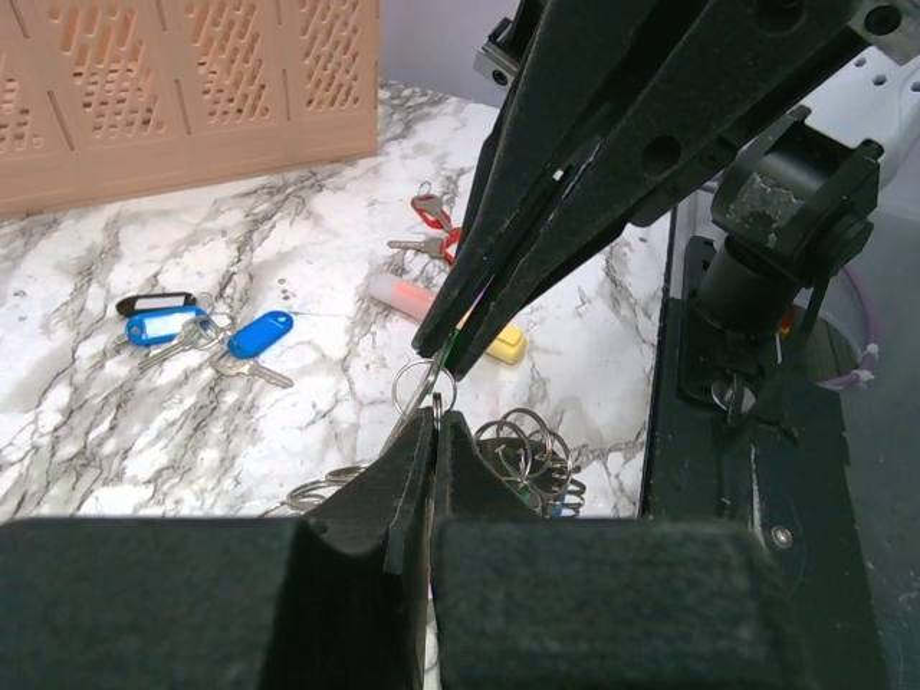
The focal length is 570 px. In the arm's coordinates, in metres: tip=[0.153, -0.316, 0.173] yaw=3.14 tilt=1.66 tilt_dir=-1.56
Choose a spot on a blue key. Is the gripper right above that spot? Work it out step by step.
Blue key: at (256, 337)
Spot straight below the gripper: (410, 631)
Error right in the picture ~ -0.110 m
Error up in the picture ~ 0.172 m
Picture right, in the arm's axes = (cos(yaw), sin(yaw)) = (cos(3.14), sin(3.14)) = (-1.000, 0.002)
Picture up, in the arm's axes = (-sin(yaw), cos(yaw)) = (-0.002, -1.000)
Move = error right * picture right + error up * picture up = -0.110 * (-1.000, 0.002) + 0.172 * (-0.002, -1.000) = (0.110, -0.172) m
Target = tip + move = (0.153, -0.316) + (0.110, -0.172) = (0.263, -0.488) m
Distance to move = sqrt(0.110**2 + (-0.172)**2) = 0.204 m
Lined up (within 0.02 m)? 0.204 >= 0.02, so no
